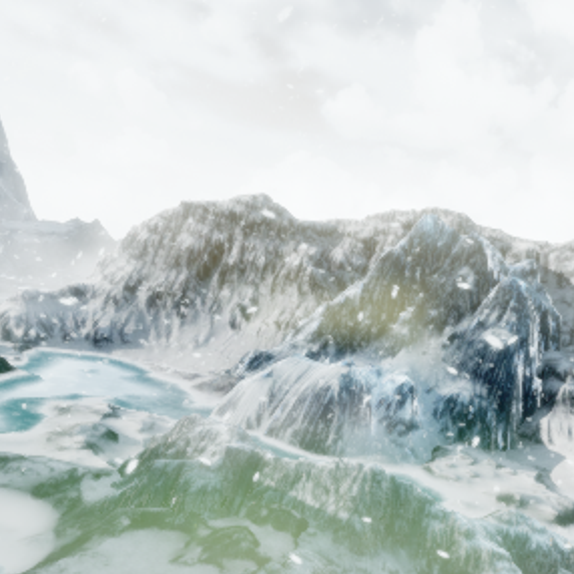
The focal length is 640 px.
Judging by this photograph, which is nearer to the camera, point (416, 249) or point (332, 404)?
point (332, 404)

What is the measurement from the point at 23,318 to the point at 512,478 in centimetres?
1256

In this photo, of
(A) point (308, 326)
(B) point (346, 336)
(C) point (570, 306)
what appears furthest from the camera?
(C) point (570, 306)

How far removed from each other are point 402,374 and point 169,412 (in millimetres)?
5031

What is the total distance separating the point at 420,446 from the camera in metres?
11.7

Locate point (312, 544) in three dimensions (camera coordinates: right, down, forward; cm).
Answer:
(24, 239, 566)

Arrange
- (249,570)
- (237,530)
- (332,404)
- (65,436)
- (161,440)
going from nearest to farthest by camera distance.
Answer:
(249,570)
(237,530)
(161,440)
(65,436)
(332,404)

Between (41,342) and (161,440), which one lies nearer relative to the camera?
(161,440)

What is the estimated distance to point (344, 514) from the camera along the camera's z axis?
5.96m

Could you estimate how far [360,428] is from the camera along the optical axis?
11417 millimetres

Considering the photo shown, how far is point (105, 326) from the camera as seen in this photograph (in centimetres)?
1768

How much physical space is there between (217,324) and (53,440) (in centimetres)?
997

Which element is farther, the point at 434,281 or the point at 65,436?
the point at 434,281

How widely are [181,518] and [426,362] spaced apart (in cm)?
973

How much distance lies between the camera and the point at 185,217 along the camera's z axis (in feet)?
68.9

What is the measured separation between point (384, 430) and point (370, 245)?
10.5 metres

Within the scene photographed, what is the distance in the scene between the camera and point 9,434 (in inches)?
366

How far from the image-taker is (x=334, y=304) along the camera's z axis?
674 inches

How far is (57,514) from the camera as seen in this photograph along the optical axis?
21.7ft

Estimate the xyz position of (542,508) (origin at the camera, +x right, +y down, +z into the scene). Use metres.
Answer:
(3.91, 3.39, 9.29)

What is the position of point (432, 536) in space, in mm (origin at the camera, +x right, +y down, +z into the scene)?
(1443, 2474, 6026)

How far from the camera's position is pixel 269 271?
20.0 m

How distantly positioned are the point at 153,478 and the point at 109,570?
132 centimetres
